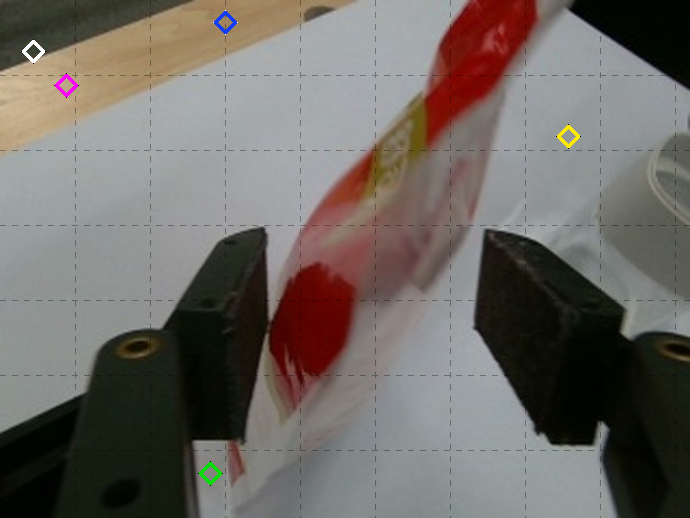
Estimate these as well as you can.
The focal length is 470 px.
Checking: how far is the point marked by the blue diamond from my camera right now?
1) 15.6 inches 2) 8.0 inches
1)

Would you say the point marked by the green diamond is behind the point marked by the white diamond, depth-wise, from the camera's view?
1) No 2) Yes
1)

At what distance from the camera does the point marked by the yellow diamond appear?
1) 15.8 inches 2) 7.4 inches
1)

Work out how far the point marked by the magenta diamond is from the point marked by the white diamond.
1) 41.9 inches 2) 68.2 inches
1)

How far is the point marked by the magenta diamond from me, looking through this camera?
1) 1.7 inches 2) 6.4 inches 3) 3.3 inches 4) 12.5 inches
4)

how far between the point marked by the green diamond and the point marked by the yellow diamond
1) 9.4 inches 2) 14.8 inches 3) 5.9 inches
2)

